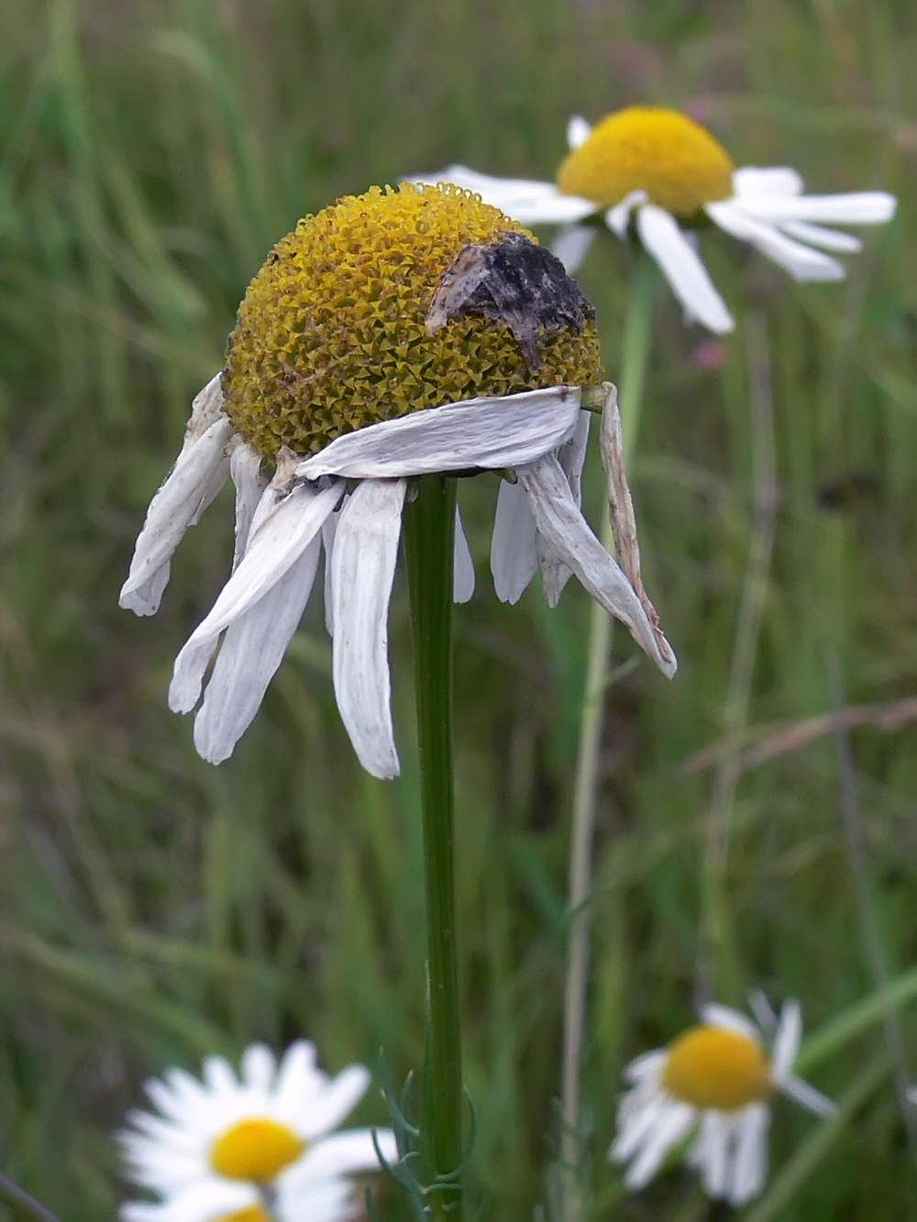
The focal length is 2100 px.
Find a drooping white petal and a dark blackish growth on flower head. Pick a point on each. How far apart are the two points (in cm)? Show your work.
Drooping white petal: pixel (366, 619), depth ≈ 7.8 cm
Dark blackish growth on flower head: pixel (512, 292), depth ≈ 8.2 cm
Offset in the image plane ≈ 1.4 cm
Depth offset = 8.2 − 7.8 = 0.4 cm
Total distance = √(offset in the image plane² + depth offset²) = √(1.4² + 0.4²) = 1.5 cm
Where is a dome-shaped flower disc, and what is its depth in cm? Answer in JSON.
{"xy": [377, 326], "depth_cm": 8.2}
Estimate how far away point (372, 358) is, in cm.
8.1
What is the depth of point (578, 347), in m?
0.083
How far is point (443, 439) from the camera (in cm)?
7.9
